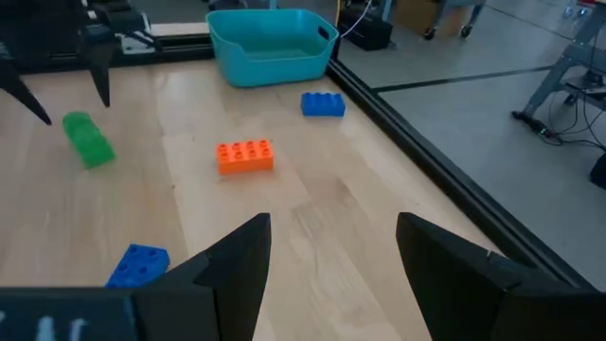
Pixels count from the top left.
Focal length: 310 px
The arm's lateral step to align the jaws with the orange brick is 7.6 centimetres left.
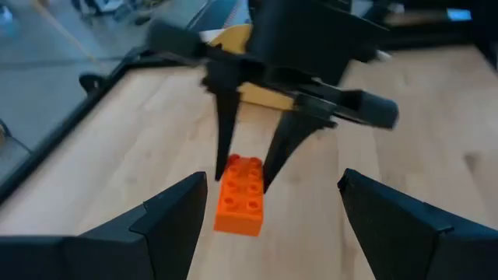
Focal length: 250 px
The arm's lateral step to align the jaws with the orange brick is 1.8 centimetres left.
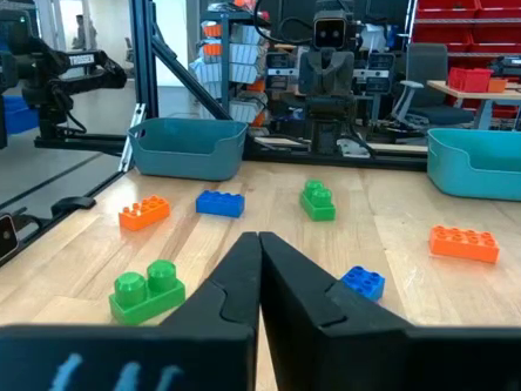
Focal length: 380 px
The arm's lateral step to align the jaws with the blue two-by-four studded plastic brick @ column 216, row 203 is 1.7 centimetres left.
